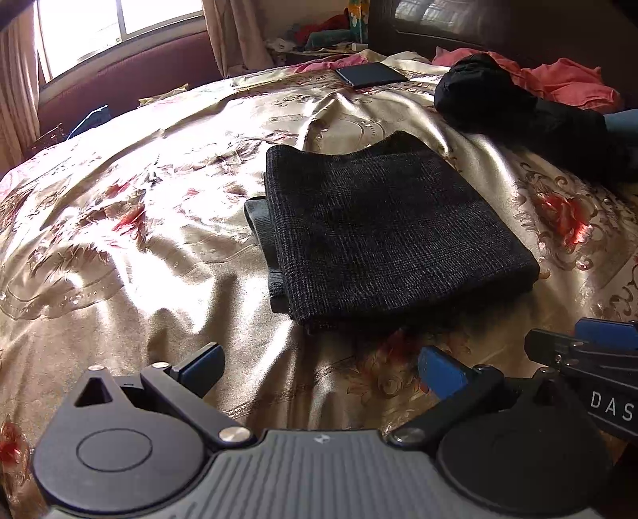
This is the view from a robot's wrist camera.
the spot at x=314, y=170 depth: 0.28 metres.
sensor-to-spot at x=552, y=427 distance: 0.05 metres.
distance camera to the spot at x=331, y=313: 0.19 metres.
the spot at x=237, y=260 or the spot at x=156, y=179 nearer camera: The spot at x=237, y=260.
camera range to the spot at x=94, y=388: 0.07 metres.
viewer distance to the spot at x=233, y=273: 0.27 metres.
